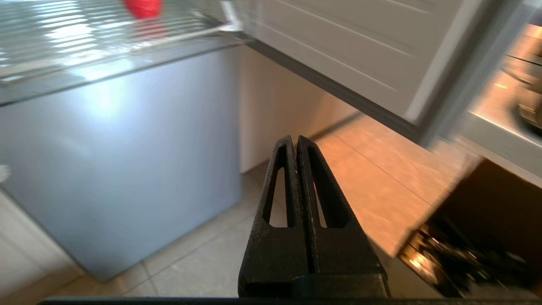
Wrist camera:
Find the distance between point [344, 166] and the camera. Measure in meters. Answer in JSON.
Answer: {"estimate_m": 1.393}
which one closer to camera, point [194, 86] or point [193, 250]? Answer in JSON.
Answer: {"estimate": "point [194, 86]"}
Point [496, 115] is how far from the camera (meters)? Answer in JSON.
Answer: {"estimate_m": 0.398}
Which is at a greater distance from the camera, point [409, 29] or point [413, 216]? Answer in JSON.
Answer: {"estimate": "point [413, 216]"}
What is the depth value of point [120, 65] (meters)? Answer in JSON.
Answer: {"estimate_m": 0.560}
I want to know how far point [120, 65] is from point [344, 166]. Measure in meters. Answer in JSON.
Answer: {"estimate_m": 1.110}
